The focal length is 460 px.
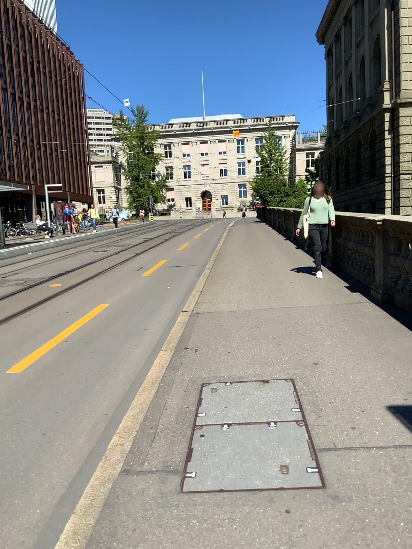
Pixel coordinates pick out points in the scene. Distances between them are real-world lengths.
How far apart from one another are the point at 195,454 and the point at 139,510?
0.53 meters

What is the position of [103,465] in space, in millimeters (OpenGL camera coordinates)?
(-589, -1093, -2592)

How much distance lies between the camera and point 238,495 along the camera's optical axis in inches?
86.7

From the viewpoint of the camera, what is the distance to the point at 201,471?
7.94ft

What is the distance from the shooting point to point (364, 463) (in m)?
2.37

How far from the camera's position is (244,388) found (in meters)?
3.45

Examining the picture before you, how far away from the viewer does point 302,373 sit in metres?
3.67

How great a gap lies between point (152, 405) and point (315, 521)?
1.67 m

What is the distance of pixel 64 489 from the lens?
8.25ft

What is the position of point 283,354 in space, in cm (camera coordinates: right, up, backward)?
(70, -74, -417)

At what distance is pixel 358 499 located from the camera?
6.89 ft

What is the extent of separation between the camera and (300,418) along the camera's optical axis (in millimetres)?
2914

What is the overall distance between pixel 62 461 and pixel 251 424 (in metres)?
1.19

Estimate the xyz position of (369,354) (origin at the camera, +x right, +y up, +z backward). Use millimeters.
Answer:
(1435, -716, -4039)

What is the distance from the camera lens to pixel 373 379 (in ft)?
11.3
